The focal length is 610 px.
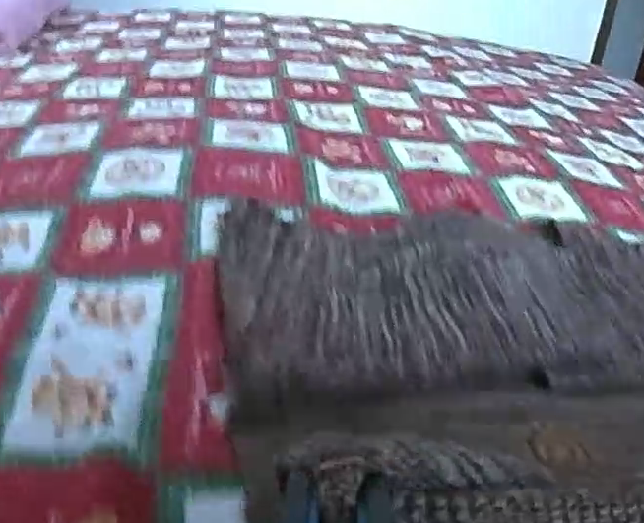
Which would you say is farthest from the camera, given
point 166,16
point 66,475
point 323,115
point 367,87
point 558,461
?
point 166,16

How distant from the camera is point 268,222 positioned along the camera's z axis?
0.412 m

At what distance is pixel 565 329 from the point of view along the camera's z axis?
0.372 metres

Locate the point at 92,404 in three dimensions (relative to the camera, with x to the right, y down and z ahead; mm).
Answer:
(-114, 68, 277)

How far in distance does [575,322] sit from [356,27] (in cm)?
105.4

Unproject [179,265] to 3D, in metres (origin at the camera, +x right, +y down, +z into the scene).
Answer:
(-0.094, 0.002, 0.392)

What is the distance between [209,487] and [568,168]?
55.8cm

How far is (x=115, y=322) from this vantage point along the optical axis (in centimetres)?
33.4

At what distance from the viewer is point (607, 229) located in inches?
20.76

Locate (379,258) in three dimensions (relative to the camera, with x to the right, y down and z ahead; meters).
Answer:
(0.039, -0.002, 0.414)

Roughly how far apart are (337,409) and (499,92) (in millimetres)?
757

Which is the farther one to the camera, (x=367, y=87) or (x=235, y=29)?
(x=235, y=29)

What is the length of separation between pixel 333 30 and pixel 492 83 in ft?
1.346

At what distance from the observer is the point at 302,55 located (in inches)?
36.60

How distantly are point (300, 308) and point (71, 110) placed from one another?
44.0 centimetres

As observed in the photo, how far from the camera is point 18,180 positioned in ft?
1.552

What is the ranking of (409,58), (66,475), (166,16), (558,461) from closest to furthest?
(66,475) → (558,461) → (409,58) → (166,16)

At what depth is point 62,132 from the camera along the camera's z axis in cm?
56.8

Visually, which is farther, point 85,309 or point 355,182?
point 355,182

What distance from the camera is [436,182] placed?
573mm

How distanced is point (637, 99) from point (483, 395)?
107.1 cm

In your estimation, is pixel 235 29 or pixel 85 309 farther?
pixel 235 29

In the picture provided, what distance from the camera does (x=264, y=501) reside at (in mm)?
240
